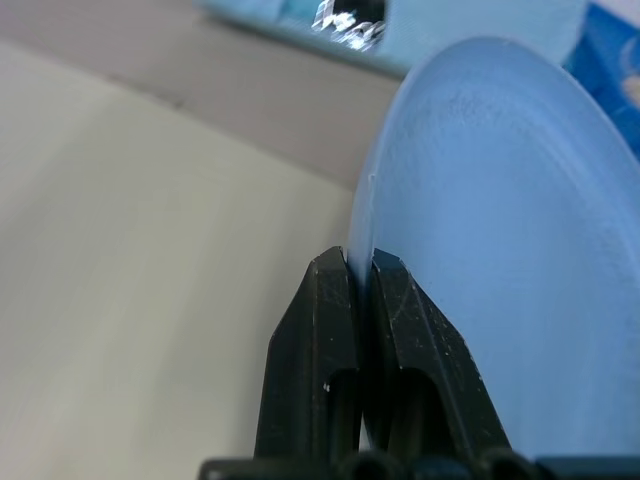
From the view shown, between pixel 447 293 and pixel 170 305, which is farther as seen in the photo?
pixel 170 305

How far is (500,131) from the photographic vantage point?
0.169 meters

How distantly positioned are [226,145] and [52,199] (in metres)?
0.102

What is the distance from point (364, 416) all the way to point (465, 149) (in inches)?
4.72

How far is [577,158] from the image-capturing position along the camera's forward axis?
0.627 ft

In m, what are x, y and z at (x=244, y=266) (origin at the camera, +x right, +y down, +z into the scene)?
(-0.040, 0.013, 0.210)

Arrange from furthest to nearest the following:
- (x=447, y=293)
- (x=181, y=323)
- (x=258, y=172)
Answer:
(x=258, y=172) → (x=181, y=323) → (x=447, y=293)

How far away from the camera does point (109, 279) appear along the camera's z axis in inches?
7.00

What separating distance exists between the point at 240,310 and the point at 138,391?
5.7 centimetres

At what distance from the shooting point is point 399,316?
0.069m

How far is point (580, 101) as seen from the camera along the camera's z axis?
189 millimetres

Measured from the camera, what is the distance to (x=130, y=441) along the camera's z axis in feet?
0.485

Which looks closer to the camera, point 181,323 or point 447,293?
point 447,293

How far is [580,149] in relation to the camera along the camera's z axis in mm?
191

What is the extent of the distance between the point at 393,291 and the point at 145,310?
0.459ft

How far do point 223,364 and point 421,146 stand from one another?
12.6 cm

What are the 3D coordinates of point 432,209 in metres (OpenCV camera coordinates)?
(0.039, -0.011, 0.137)

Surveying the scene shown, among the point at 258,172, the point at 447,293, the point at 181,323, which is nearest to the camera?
the point at 447,293

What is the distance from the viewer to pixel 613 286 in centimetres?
18.5

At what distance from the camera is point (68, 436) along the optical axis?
14.1cm

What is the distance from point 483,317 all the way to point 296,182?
152 millimetres

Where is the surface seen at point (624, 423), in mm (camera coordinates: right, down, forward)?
(121, 72, 156)

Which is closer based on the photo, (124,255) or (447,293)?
(447,293)
